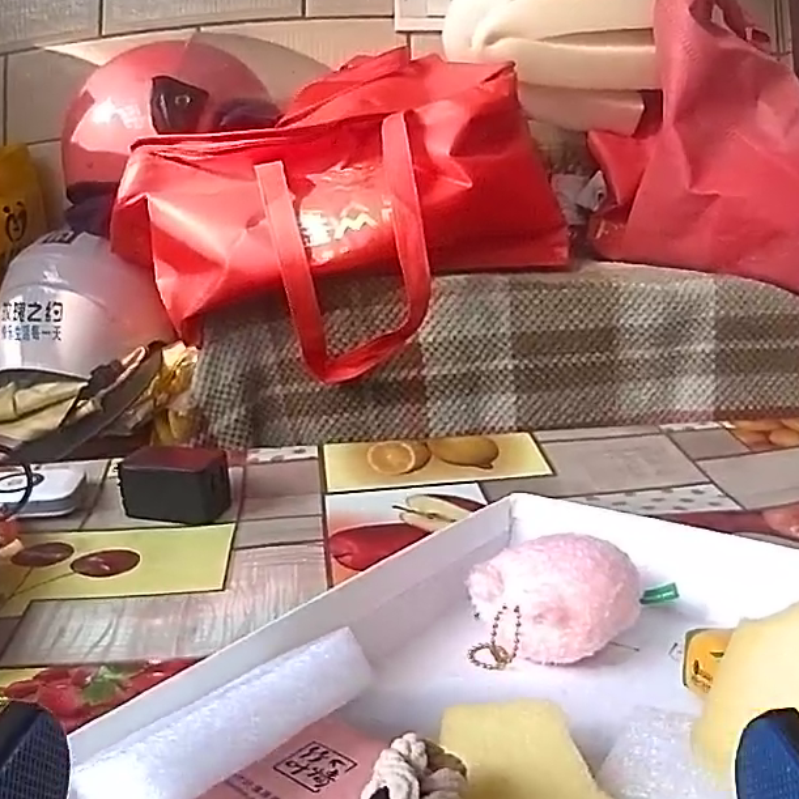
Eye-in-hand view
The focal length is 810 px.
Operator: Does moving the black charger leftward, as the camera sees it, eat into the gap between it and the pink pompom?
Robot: no
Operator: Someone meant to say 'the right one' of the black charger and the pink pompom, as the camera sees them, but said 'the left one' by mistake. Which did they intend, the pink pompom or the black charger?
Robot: the pink pompom
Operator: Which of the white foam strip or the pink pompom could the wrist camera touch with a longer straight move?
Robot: the pink pompom
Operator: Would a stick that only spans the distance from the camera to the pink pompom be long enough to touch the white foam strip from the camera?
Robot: yes
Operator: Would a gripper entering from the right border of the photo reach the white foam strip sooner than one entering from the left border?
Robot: no
